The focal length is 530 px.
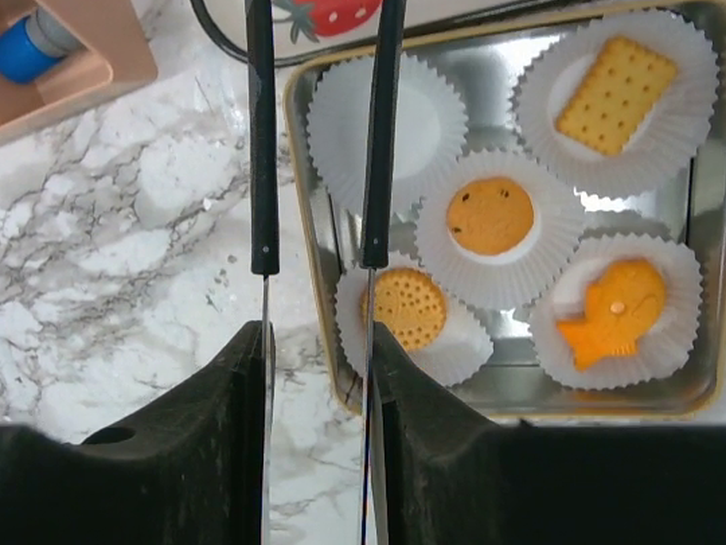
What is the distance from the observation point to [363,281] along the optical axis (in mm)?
298

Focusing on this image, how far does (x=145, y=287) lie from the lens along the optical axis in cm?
35.0

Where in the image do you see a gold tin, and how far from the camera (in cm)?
(715, 206), 23.6 cm

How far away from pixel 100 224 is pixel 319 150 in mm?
171

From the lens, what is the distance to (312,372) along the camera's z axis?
0.348 meters

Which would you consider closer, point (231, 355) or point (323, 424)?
point (231, 355)

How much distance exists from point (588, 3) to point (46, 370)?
429 millimetres

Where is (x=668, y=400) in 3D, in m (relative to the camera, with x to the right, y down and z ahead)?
(0.149, 0.062, 0.261)

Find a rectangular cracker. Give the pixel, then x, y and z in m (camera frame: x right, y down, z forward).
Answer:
(615, 76), at (0.114, -0.089, 0.240)

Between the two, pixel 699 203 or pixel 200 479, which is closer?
pixel 200 479

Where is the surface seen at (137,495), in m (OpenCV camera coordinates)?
(-0.021, 0.021, 0.048)

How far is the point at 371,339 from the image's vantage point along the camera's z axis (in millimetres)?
122

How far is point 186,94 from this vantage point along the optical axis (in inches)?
11.71

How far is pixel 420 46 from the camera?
0.248 meters

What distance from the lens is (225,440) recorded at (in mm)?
77

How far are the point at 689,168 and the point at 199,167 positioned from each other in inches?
10.34

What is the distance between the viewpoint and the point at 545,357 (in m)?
0.282

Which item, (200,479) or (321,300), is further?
(321,300)

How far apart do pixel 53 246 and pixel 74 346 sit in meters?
0.078
